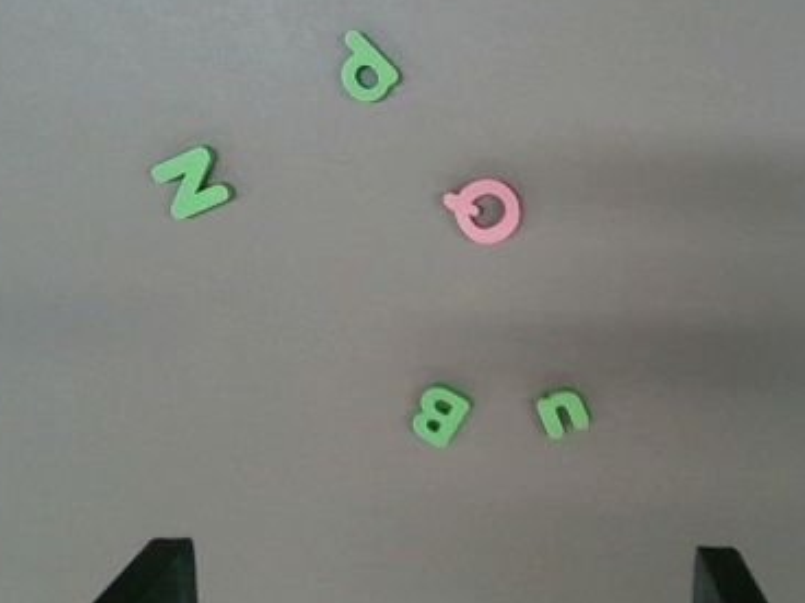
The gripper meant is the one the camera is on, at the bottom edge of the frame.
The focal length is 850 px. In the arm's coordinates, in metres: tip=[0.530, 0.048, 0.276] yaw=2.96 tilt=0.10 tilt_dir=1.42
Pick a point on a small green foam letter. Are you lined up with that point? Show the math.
Small green foam letter: at (189, 169)
Where the gripper would land: (477, 281)
Offset right in the image ≈ -0.144 m
Offset up in the image ≈ 0.062 m
Image right, in the arm's axes = (cos(yaw), sin(yaw)) = (cos(2.96), sin(2.96)) = (-0.984, 0.181)
Image up, in the arm's axes = (-sin(yaw), cos(yaw)) = (-0.181, -0.984)
Move = offset right × image right + offset up × image up = -0.144 × (-0.984, 0.181) + 0.062 × (-0.181, -0.984) = (0.130, -0.087) m
New position = tip + move = (0.530, 0.048) + (0.130, -0.087) = (0.660, -0.039) m
Length of the move = √(0.130² + (-0.087)²) = 0.156 m
Lined up (within 0.02 m)? 0.156 ≥ 0.02, so no
